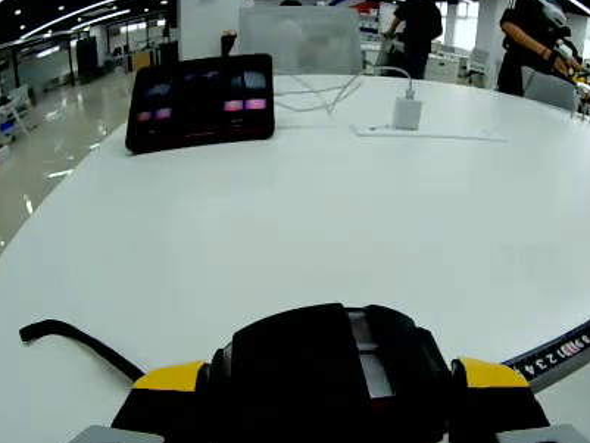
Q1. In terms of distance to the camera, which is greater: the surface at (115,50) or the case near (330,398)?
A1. the surface at (115,50)

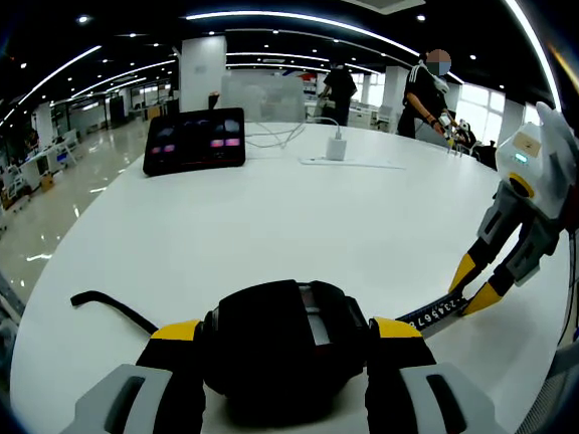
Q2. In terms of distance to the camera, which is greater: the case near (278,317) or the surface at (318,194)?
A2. the surface at (318,194)

